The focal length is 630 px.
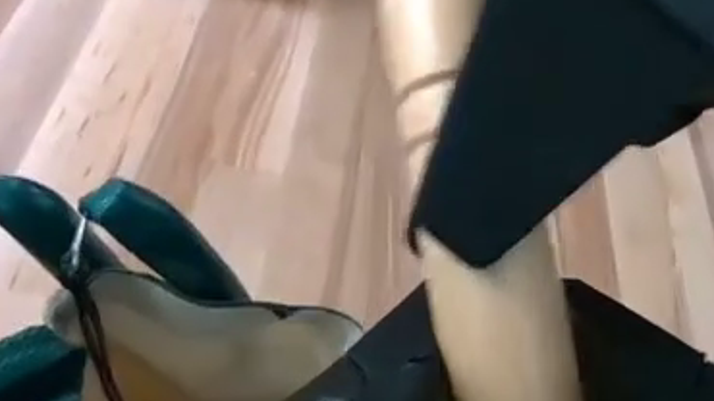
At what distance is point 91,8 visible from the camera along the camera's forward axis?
1.356 ft

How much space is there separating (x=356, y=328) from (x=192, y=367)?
44 mm

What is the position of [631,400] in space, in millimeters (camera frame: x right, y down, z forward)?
(31, 23, 68)

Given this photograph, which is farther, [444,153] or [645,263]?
[645,263]

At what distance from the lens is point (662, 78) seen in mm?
62

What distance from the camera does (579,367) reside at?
8.4 cm

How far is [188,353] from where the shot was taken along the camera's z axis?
162mm

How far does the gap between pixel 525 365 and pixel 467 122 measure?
0.03 metres

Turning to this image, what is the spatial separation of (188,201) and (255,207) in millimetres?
35

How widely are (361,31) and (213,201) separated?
17.9cm

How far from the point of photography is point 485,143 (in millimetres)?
73

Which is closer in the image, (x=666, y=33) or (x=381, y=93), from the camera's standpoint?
(x=666, y=33)

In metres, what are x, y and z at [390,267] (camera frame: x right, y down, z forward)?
(0.020, 0.038, 0.353)

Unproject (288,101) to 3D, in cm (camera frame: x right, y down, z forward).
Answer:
(-4.2, -6.3, 40.5)

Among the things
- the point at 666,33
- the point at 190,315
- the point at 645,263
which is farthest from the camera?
the point at 645,263

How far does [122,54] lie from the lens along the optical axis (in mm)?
397

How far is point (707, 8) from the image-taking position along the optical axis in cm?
6.0

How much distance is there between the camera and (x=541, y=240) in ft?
0.28

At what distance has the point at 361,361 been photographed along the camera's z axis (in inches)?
2.91

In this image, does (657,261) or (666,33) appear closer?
(666,33)

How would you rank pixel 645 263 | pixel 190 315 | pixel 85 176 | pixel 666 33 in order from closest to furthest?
pixel 666 33
pixel 190 315
pixel 85 176
pixel 645 263

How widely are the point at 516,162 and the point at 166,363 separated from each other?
11.8 centimetres
